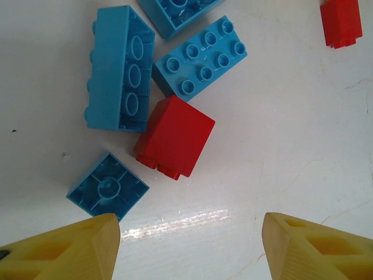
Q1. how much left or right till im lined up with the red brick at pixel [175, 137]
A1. left by 0.008 metres

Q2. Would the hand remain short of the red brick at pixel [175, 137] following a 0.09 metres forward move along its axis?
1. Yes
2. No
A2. 2.

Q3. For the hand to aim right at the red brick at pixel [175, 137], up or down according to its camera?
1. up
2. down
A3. 1.

